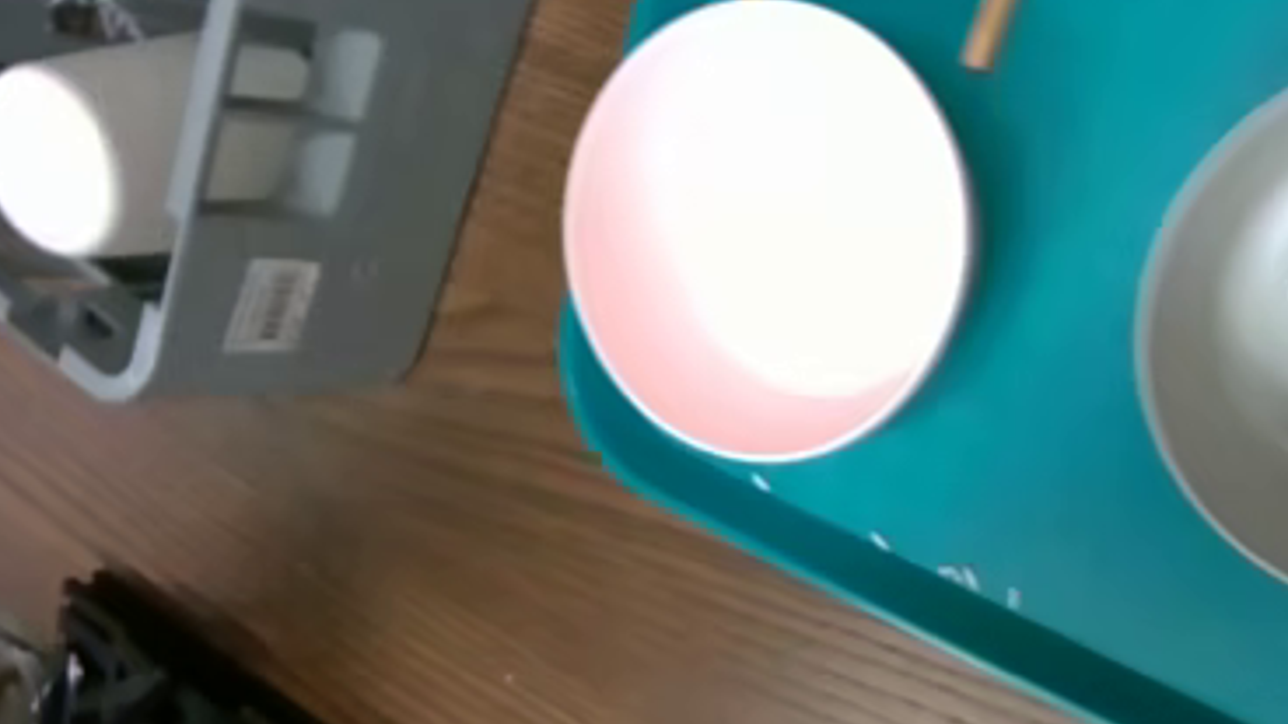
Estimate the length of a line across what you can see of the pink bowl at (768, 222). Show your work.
Physical span ≈ 11.9 cm
Opposite edges: (768, 1), (768, 459)
Span in the image = 459 − 1 = 458 px
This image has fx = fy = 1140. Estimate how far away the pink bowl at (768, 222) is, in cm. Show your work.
Distance = focal length × physical span / span in the image = 1140 × 11.9 / 458 = 29.6 cm
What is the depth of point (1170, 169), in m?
0.294
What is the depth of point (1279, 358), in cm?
28.2
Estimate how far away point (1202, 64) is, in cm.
28.7
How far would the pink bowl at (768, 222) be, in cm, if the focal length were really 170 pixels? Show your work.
Distance = focal length × physical span / span in the image = 170 × 11.9 / 458 = 4.4 cm
